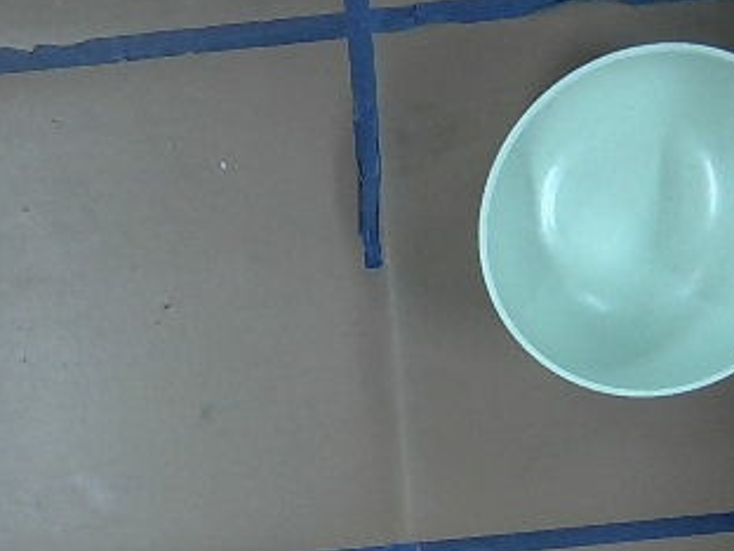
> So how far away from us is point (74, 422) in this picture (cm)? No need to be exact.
48 cm or so.
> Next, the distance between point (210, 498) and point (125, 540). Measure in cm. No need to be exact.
That's roughly 5 cm.
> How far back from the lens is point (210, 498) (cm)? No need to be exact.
Roughly 49 cm.
